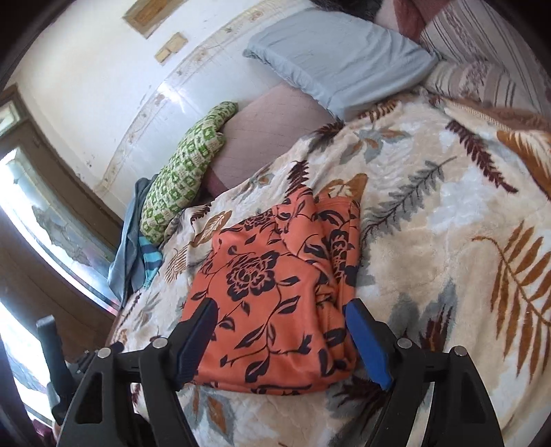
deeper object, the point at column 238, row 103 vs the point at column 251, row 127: point at column 238, row 103
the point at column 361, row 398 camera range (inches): 4.6
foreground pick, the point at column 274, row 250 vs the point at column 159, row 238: point at column 274, row 250
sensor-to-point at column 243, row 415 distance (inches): 6.7
